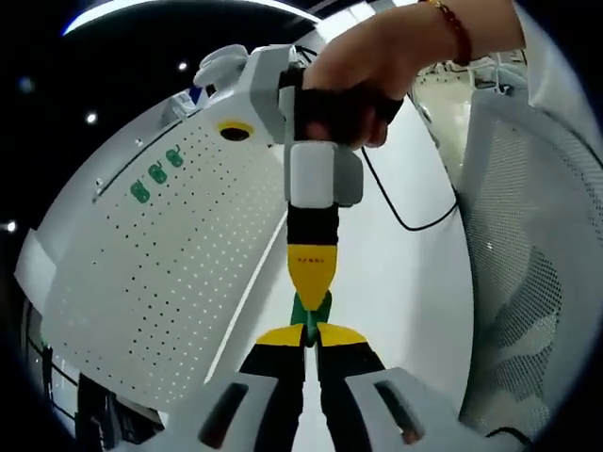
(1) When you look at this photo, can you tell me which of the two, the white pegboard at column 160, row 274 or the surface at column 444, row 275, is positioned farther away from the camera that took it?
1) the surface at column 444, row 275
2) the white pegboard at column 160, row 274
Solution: 2
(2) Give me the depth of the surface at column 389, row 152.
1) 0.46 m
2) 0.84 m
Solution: 1
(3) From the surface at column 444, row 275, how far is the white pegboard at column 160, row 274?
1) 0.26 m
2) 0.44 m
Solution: 2
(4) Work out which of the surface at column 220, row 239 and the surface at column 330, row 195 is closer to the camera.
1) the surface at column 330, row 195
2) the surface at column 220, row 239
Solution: 1
